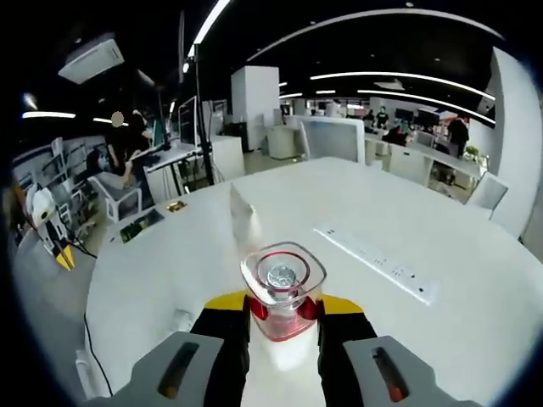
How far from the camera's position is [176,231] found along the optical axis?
1.302 feet

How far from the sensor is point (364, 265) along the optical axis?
0.290 meters

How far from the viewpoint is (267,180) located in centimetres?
67.5

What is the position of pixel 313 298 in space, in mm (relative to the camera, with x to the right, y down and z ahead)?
(16, 44, 84)

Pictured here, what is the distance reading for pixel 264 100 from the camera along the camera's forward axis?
163.69 inches

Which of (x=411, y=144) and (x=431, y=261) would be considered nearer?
(x=431, y=261)

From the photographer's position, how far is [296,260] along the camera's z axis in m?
0.091

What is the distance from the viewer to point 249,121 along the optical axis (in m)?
4.248

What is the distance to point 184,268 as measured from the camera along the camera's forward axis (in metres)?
0.294

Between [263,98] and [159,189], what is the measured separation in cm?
387.6

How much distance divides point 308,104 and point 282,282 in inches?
224.53

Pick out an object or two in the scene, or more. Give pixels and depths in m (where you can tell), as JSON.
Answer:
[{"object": "blurred pale tube", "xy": [244, 222], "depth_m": 0.122}, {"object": "round white table", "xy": [441, 229]}, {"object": "long white power strip", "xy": [376, 261], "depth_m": 0.295}]

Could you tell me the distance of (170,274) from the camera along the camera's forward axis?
27.8cm

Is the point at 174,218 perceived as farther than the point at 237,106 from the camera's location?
No

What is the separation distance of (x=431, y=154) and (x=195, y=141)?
2.330 metres

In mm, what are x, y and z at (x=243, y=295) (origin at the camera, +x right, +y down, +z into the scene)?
(-22, 48, 95)

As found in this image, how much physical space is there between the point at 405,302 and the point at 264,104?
5.094 m
